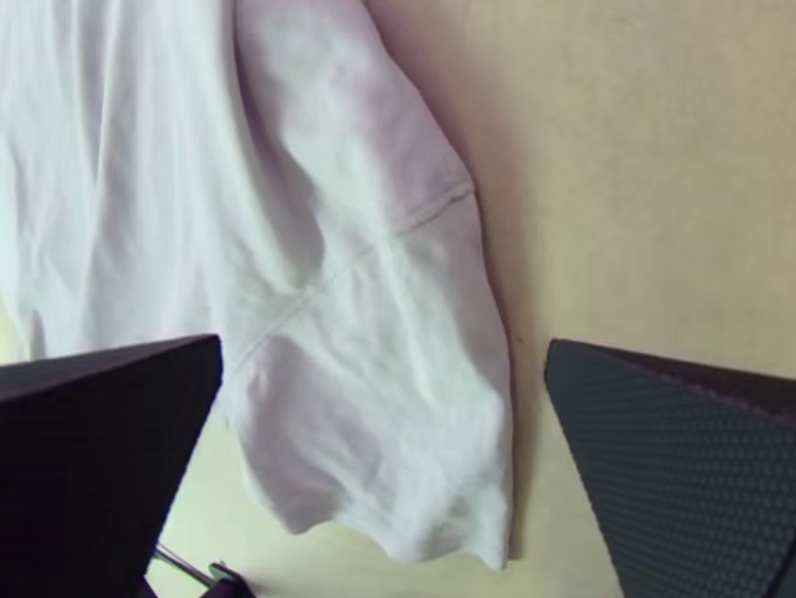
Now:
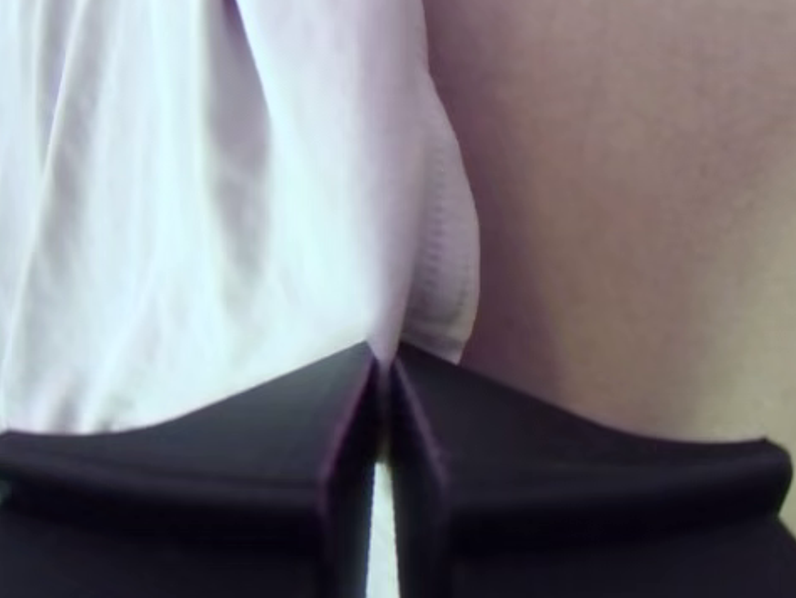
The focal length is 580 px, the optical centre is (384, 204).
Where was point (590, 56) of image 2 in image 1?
[490, 62]
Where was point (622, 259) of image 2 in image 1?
[529, 203]
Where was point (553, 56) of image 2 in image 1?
[465, 64]
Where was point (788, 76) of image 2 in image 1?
[634, 62]
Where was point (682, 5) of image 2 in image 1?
[552, 19]
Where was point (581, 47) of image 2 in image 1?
[484, 57]
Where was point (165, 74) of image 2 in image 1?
[192, 97]
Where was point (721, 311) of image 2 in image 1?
[606, 235]
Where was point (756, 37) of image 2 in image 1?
[608, 37]
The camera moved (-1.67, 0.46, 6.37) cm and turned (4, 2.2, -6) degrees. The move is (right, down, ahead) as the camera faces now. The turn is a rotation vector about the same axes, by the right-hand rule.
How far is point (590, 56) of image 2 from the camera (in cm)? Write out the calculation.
Match in image 1: (490, 62)
Lens distortion: too large to triangulate
Depth by eye ≈ 12.9 cm
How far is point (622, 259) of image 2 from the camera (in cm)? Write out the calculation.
Match in image 1: (529, 203)
Lens distortion: too large to triangulate
Depth by eye ≈ 13.4 cm
